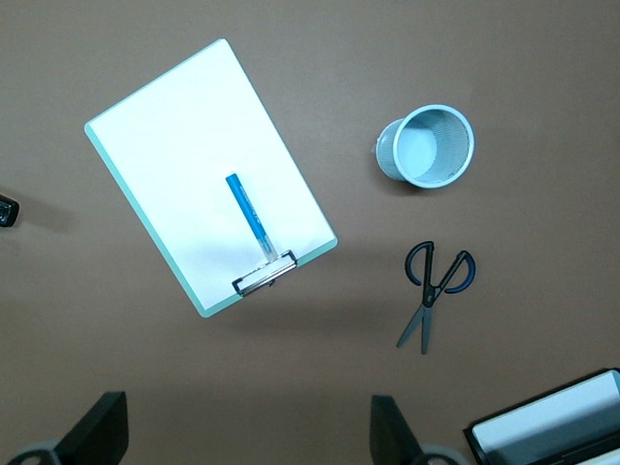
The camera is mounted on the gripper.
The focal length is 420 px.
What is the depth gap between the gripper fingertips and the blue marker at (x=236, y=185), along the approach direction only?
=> The remaining forward travel before the fingers are even with the blue marker at (x=236, y=185) is 0.397 m.
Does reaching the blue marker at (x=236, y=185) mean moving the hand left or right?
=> The blue marker at (x=236, y=185) is positioned to the gripper's left.
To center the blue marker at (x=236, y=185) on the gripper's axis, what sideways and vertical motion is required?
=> To center the blue marker at (x=236, y=185) on the tool axis, the gripper moves 0.043 m to the left and 0.105 m up.
